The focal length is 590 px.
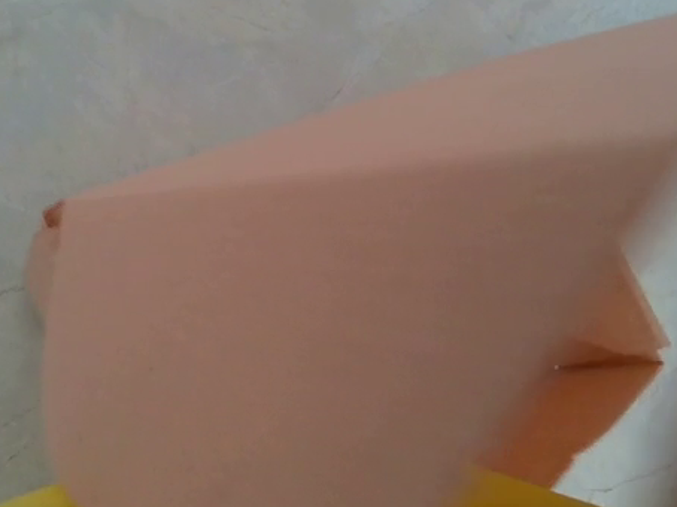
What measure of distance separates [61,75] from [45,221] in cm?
4.3

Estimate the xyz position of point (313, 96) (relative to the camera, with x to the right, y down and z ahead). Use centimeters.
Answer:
(-0.8, -5.3, 19.7)

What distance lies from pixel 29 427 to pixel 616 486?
19.8 cm

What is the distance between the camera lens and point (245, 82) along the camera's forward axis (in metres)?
0.184

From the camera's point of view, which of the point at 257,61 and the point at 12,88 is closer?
the point at 12,88

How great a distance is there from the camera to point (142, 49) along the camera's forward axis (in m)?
0.168

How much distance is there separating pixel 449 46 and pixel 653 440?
0.570ft

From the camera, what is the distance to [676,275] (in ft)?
0.916

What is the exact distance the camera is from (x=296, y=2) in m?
0.205

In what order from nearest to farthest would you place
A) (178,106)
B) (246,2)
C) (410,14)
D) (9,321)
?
(9,321) → (178,106) → (246,2) → (410,14)

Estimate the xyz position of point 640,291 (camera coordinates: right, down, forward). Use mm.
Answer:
(128, 16, 261)

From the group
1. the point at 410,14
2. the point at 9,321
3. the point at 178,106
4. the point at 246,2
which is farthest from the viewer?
the point at 410,14

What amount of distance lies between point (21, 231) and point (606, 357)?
0.214 meters

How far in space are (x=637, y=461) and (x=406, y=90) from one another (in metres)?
0.162

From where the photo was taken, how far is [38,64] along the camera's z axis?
150 millimetres

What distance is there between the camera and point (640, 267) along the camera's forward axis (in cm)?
26.7

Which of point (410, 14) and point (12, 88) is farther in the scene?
point (410, 14)

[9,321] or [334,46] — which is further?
[334,46]

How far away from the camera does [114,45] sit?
0.535 feet

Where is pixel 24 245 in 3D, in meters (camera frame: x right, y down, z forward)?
(-0.076, -0.002, 0.136)

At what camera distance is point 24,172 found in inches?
5.53

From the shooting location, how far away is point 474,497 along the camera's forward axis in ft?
0.239
